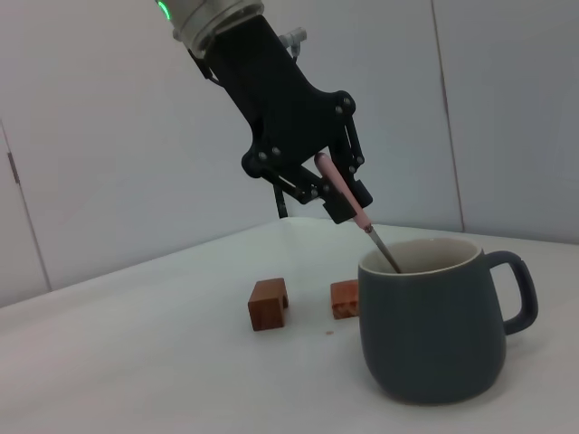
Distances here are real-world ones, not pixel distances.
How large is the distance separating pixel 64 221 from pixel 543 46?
67.6 cm

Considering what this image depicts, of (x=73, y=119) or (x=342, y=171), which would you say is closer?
(x=342, y=171)

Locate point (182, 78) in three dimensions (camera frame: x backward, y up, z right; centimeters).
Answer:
(-89.5, 22.7, -18.4)

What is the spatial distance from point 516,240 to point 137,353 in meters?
0.43

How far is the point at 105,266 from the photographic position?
860 millimetres

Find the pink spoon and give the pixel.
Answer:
(360, 216)

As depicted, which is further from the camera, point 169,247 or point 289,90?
point 169,247

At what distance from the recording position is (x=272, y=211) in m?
1.01

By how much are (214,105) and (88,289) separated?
36.3 centimetres

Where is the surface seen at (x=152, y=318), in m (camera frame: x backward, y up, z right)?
(-0.606, -0.111, -0.158)

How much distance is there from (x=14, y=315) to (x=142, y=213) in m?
0.24

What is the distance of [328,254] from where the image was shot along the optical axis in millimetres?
729

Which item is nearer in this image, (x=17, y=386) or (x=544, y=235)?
(x=17, y=386)

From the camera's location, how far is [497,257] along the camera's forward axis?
1.239ft

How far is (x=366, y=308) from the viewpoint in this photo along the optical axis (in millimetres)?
358

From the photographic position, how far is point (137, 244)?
0.88 m

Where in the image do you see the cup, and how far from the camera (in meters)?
[433,335], 0.333 meters

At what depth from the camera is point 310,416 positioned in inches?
14.14

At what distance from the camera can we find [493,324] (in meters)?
0.34
